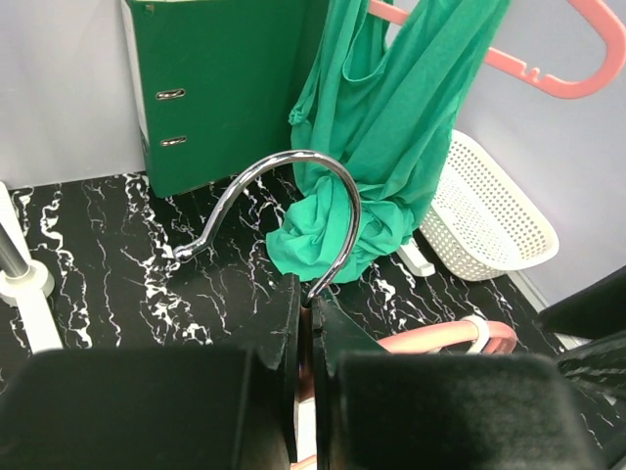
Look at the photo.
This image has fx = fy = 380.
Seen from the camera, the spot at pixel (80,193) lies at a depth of 24 in.
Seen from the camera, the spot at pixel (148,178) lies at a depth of 26 in.
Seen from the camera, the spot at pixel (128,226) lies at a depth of 24 in.
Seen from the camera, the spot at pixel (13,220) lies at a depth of 21 in.
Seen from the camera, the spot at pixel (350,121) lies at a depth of 24 in.
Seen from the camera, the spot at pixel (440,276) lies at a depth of 27 in.
